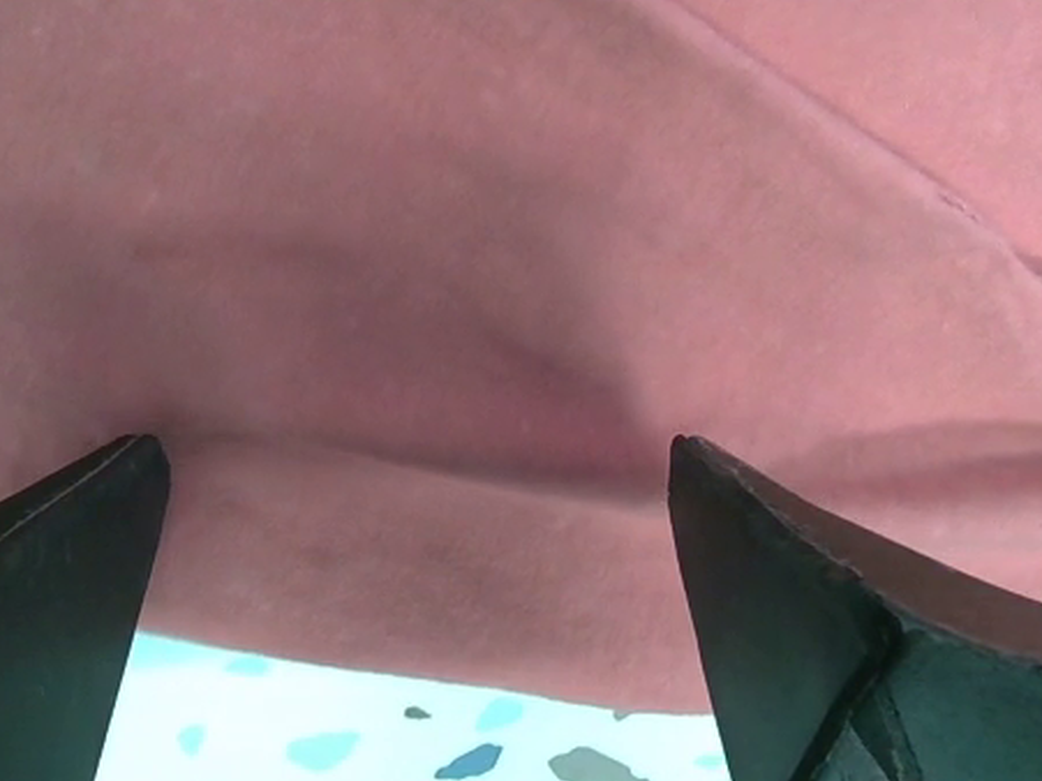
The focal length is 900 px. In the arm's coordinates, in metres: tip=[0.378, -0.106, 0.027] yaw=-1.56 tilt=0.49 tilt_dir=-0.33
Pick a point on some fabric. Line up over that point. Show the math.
Fabric: pixel (419, 130)
Spot straight below the gripper: (403, 416)
Error right in the picture ≈ 0.003 m
Error up in the picture ≈ 0.051 m
Picture right, in the arm's axes = (cos(yaw), sin(yaw)) = (cos(-1.56), sin(-1.56)) = (0.011, -1.000)
Picture up, in the arm's axes = (-sin(yaw), cos(yaw)) = (1.000, 0.011)
Move = error right × picture right + error up × picture up = 0.003 × (0.011, -1.000) + 0.051 × (1.000, 0.011) = (0.051, -0.002) m
Goal = tip + move = (0.378, -0.106) + (0.051, -0.002) = (0.429, -0.108) m
Distance to move = √(0.051² + (-0.002)²) = 0.051 m
Lined up to begin with (within 0.02 m)? 0.051 ≥ 0.02, so no
